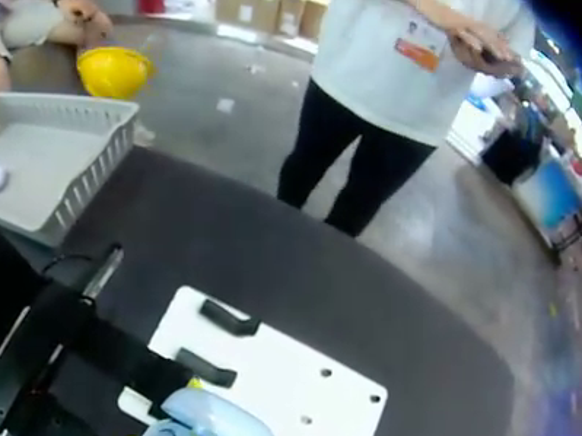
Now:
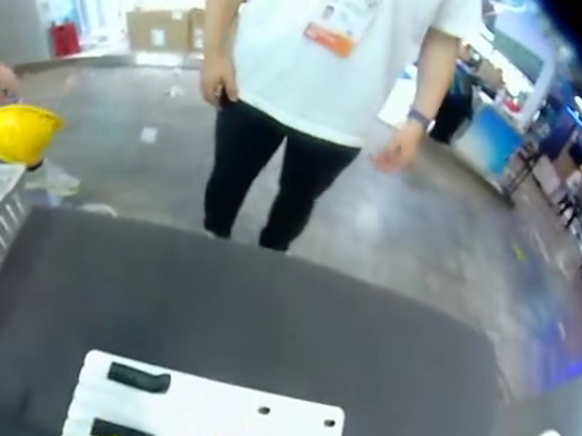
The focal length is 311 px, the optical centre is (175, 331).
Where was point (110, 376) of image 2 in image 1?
[201, 311]
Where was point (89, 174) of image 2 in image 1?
[164, 130]
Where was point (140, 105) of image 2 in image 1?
[220, 75]
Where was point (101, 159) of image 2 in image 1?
[175, 119]
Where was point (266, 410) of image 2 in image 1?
[328, 373]
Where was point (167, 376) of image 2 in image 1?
[254, 323]
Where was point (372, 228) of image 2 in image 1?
[422, 245]
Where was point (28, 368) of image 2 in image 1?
[115, 291]
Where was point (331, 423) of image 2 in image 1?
[376, 399]
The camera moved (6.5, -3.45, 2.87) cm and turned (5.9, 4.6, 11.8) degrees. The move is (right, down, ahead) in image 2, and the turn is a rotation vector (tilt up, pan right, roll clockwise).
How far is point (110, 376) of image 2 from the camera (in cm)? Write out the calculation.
In image 1: (201, 311)
Lens distortion: small
With the camera's turn undone = (201, 311) rotated by (-5.9, -4.6, -11.8) degrees = (175, 341)
Shift in x = 175 - 110 = 65 px
Pixels from centre = 175 - 175 = 0 px
Depth = (focal length * move right - pixels from centre * move ahead) / shift = (311 * 6.5 - 0 * 2.87) / 65 = (2021.5 - 0) / 65 = 2021.5 / 65 = 31.1 cm
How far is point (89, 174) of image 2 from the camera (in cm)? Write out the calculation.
In image 1: (164, 130)
Lens distortion: too large to triangulate
Estimated depth ~ 140.2 cm
